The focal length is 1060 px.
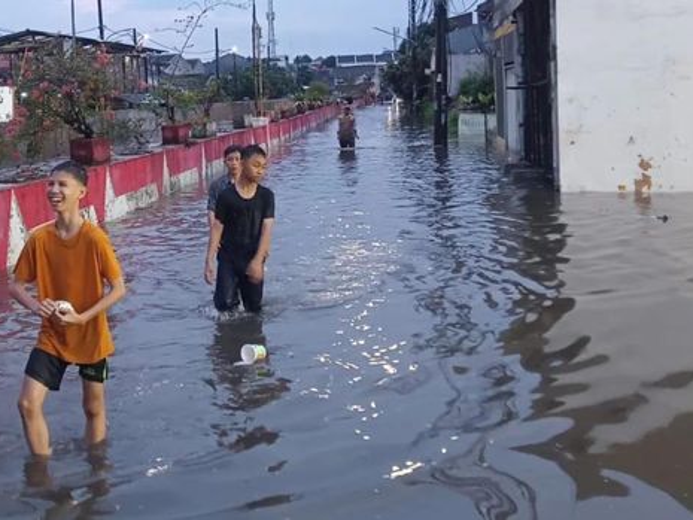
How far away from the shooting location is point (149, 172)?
1916cm

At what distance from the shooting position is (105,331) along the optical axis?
5.49m

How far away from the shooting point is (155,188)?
19.5 m

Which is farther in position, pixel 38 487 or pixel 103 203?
pixel 103 203

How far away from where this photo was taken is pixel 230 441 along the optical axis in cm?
589

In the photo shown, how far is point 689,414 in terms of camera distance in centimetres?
596

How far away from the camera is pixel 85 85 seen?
18.3m

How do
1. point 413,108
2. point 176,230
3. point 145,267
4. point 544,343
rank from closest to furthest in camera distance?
point 544,343, point 145,267, point 176,230, point 413,108

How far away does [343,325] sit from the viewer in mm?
8750

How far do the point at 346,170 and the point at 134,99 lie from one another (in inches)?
442

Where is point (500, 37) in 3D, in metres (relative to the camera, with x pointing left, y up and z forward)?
(-4.40, 6.37, 30.43)

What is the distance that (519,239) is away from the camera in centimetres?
1313

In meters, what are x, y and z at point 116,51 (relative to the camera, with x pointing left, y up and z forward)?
(7.19, 6.53, 33.13)

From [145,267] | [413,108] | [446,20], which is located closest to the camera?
[145,267]

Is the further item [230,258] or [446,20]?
[446,20]

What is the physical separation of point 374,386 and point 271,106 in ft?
172

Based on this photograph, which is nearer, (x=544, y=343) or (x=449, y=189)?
(x=544, y=343)

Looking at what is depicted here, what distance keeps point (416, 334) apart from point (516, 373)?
1.38 meters

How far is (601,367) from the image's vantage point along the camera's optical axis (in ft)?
23.2

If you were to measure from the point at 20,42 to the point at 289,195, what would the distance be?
55.9ft

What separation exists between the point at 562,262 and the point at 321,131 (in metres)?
42.8

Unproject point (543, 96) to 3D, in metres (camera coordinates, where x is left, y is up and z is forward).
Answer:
(-4.08, 3.40, 22.02)

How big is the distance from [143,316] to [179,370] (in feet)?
6.51
